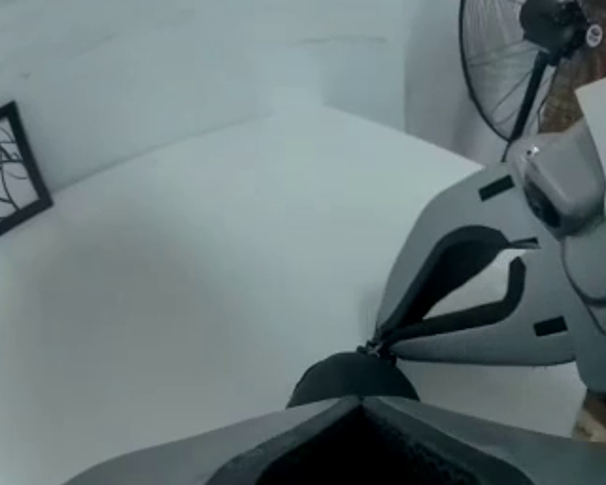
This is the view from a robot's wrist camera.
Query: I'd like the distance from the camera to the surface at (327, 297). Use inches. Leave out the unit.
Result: 8.8
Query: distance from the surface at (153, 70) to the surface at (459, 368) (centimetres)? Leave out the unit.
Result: 53.4
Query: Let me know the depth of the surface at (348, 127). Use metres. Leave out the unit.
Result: 0.493
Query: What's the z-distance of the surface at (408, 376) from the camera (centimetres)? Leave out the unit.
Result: 16.7
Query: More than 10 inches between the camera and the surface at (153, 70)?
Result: Yes.
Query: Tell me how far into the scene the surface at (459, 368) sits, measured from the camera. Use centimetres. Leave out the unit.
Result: 16.4
